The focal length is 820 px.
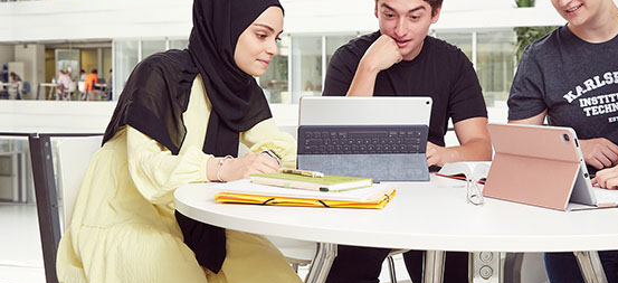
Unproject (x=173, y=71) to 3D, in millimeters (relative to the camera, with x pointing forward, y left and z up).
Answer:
(1992, 326, 171)

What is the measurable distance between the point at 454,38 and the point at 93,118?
820 cm

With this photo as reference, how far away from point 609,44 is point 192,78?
1.15 metres

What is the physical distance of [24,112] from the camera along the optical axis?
63.0 feet

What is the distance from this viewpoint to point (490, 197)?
5.71 ft

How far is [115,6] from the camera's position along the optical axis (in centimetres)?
1730

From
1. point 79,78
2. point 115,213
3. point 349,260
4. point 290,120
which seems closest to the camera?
point 115,213

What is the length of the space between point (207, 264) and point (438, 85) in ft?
3.06

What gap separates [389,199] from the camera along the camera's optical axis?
1675mm

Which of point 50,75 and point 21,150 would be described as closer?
point 21,150

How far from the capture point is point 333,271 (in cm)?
240

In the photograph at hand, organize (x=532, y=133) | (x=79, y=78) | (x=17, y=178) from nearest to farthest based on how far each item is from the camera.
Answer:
1. (x=532, y=133)
2. (x=17, y=178)
3. (x=79, y=78)

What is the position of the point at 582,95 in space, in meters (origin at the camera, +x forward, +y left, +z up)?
(2.23, -0.76, 0.13)

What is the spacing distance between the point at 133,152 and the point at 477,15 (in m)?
11.9

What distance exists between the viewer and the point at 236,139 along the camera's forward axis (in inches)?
85.8

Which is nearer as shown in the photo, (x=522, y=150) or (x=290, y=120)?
(x=522, y=150)

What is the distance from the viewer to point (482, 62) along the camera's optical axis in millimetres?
13450

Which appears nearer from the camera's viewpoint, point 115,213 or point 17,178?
point 115,213

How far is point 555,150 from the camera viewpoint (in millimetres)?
1545

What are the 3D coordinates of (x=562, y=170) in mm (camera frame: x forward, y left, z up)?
(1546, -487, -56)

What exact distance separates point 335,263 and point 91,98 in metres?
16.7

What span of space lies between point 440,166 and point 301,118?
570 mm

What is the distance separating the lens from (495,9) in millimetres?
13120
